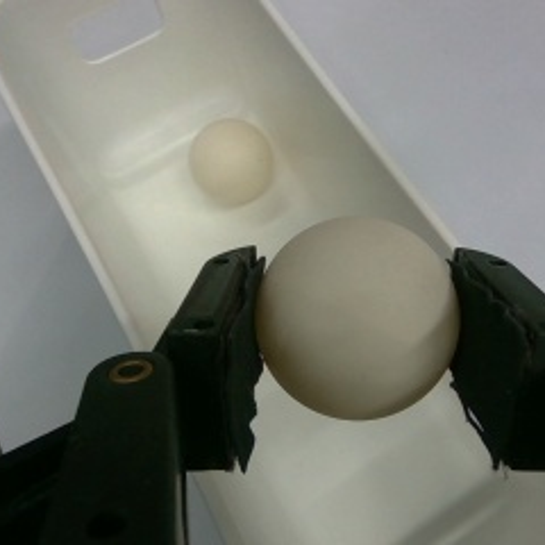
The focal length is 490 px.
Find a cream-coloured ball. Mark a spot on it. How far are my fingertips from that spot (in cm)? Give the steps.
Where the fingertips would meet: pixel (350, 305), depth ≈ 11.4 cm
Cream-coloured ball: pixel (357, 305), depth ≈ 8.6 cm
Ahead = object depth - fingertip depth = 8.6 - 11.4 = -2.8 cm
Right of the fingertips ≈ -0.1 cm
Down from the fingertips ≈ -0.2 cm
Distance = sqrt(ahead^2 + right^2 + down^2) = sqrt((-2.8)^2 + (-0.1)^2 + (-0.2)^2) = 2.8 cm
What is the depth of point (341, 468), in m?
0.213
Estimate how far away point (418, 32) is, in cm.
28.9
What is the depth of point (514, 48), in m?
0.282
